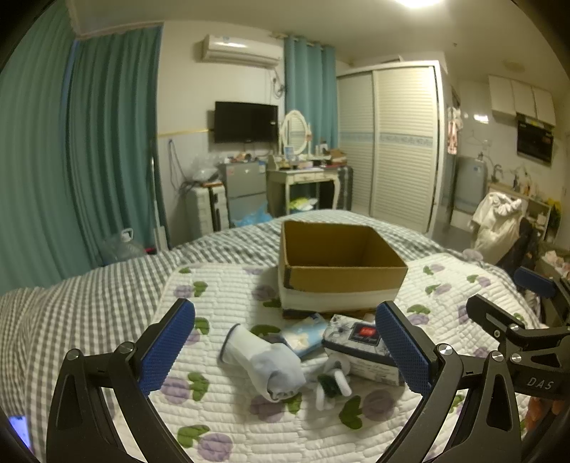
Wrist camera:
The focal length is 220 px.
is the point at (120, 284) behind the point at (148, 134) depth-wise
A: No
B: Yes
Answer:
A
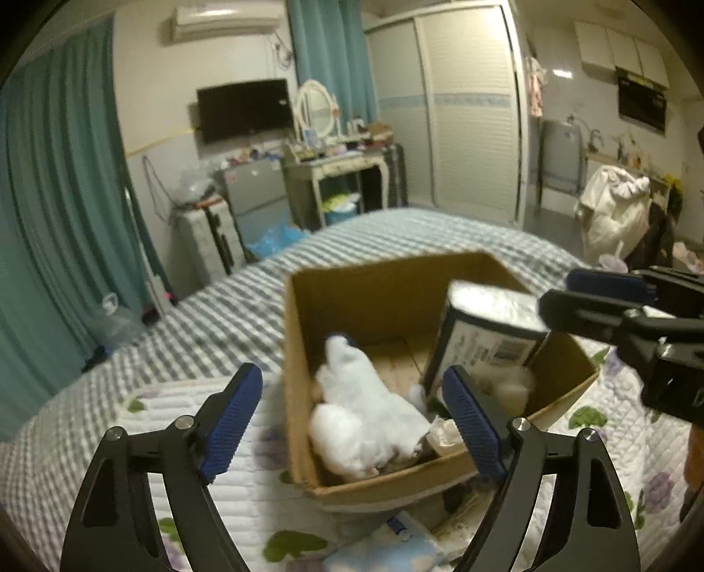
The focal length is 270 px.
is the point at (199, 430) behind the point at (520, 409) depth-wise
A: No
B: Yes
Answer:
A
